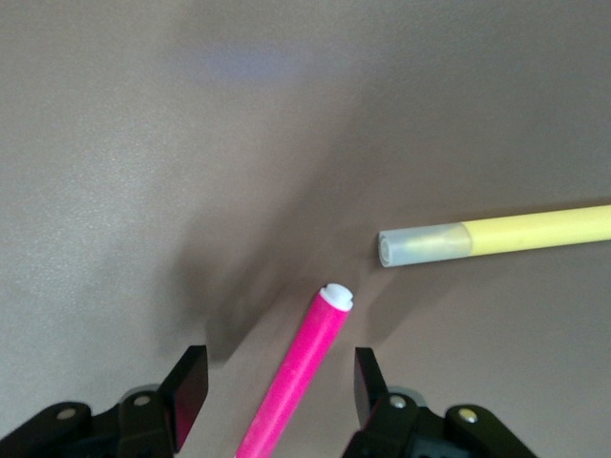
Input: How far is the yellow pen at (506, 238) from where the picture was taken?
a. 6.2 inches
b. 3.8 inches
Output: a.
Input: Checking: how far is the spot at (379, 84) from my camera right now?
a. 3.6 inches
b. 5.5 inches
c. 8.5 inches
Output: b.
Input: depth of the spot at (527, 279)
a. 3.2 inches
b. 14.8 inches
c. 1.5 inches
d. 6.8 inches
Output: d.
Input: What's the spatial distance between the spot at (312, 333) and the yellow pen at (506, 238)?
a. 1.7 inches
b. 0.8 inches
c. 7.6 inches
d. 3.6 inches
Output: d.
Input: How far from the camera would you say the spot at (266, 135) is?
a. 5.5 inches
b. 9.6 inches
Output: a.
Input: How far off is the spot at (72, 339) from whoever took this picture?
a. 13.5 inches
b. 9.0 inches
c. 20.3 inches
d. 6.0 inches
Output: d.
Input: Quick check: how far is the spot at (266, 135) from the spot at (379, 84)?
a. 1.9 inches
b. 3.4 inches
Output: a.
